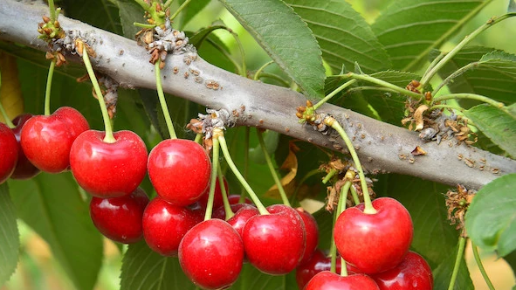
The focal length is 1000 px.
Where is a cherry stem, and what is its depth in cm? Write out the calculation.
Location: (98, 93)
Endpoints: (81, 40), (113, 141)
Apparent size = √((113 - 81)² + (141 - 40)²) = 106 px
True size ≈ 3.2 cm
Depth = focal length · true size / apparent size = 1000 · 3.2 / 106 = 30.2 cm
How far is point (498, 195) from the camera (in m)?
0.278
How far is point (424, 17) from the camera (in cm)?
39.2
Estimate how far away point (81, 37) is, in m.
0.313
